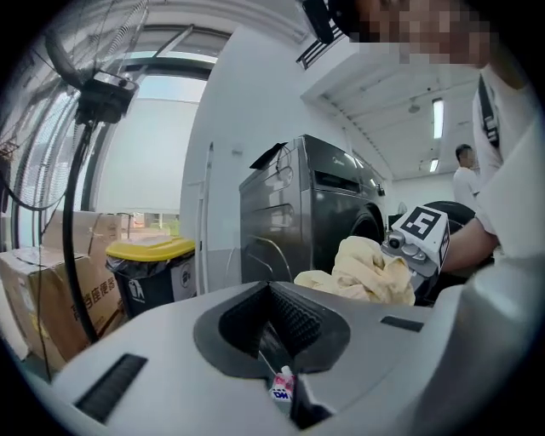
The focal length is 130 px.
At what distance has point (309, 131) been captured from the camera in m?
1.34

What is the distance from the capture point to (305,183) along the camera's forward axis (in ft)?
0.82

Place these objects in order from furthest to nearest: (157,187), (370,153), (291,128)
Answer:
(370,153)
(291,128)
(157,187)

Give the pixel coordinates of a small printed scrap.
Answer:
(283, 387)

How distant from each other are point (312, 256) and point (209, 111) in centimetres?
121.3

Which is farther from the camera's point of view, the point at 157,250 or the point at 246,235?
the point at 246,235

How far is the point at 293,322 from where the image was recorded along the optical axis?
2.76 inches

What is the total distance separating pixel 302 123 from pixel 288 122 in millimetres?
239

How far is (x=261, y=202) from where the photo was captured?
42.8 cm

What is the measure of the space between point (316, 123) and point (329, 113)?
593mm

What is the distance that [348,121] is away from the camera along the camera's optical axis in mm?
1857

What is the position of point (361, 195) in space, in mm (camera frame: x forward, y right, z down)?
(324, 264, -70)

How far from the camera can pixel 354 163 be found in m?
0.33

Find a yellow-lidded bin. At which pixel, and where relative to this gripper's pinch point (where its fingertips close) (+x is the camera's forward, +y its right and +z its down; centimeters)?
[154, 272], offset (21.9, -39.8, 12.6)

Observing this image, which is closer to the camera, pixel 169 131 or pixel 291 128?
pixel 169 131

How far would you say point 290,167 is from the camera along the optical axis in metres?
0.29

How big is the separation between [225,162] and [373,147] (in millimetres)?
3727

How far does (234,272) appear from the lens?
2.158ft

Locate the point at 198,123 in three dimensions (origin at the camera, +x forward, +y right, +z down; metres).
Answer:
(0.752, -0.531, -0.722)
